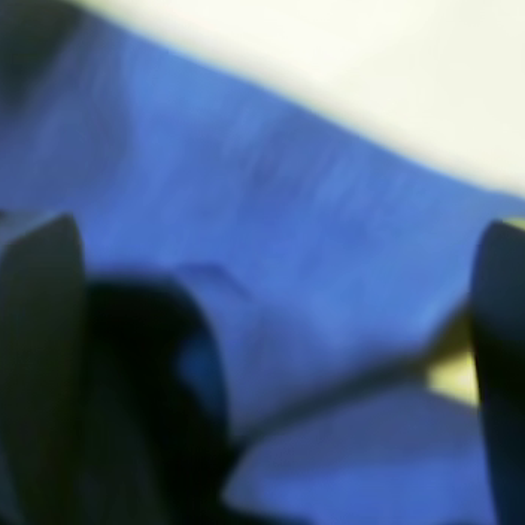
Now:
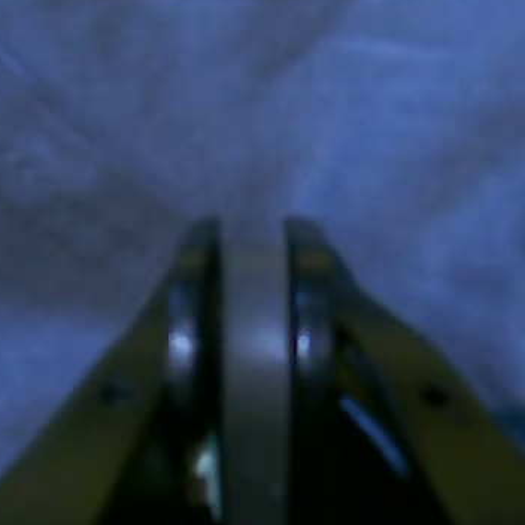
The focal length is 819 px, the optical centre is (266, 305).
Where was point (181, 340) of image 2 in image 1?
moved
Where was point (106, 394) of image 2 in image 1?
on the gripper
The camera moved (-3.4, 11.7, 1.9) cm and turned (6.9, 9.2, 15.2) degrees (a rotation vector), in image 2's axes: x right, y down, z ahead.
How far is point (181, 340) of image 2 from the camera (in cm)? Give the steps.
Same point in image 1: it moved, so can't triangulate
Depth by eye ≈ 9.2 cm
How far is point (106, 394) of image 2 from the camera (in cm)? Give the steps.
Same point in image 1: it moves with the camera, so can't triangulate
Depth by eye ≈ 8.6 cm
